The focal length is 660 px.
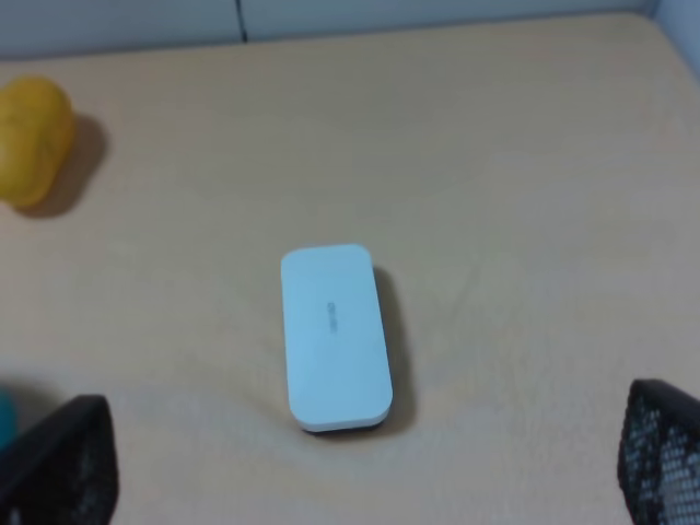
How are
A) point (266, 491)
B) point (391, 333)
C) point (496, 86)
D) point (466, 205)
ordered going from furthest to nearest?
point (496, 86) → point (466, 205) → point (391, 333) → point (266, 491)

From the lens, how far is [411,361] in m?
0.43

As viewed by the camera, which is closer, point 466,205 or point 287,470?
point 287,470

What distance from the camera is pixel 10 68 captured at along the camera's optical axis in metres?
0.64

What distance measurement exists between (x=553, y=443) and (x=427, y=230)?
18.0 centimetres

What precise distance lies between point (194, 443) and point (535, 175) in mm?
327

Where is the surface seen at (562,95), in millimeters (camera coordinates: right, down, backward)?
(186, -148, -594)

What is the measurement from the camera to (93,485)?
0.10 meters

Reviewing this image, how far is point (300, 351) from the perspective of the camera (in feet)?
1.34

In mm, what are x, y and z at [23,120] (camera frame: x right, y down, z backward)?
(-241, -104, -493)

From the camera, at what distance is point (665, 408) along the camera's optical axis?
0.10 meters

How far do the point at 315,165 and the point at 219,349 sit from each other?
18.3 centimetres

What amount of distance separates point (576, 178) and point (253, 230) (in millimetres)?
257

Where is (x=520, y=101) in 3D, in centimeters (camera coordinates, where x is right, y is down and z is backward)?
(14.8, -14.3, -59.1)

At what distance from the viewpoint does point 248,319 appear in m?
0.46

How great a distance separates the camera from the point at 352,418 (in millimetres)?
385

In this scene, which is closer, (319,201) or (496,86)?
(319,201)

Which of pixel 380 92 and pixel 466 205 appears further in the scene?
pixel 380 92

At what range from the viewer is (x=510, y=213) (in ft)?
1.67

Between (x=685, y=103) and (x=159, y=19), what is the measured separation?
19.02 inches

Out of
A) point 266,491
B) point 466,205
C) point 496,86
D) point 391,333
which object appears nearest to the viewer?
point 266,491

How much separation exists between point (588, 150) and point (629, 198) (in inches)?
2.30

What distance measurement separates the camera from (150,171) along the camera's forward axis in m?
0.55
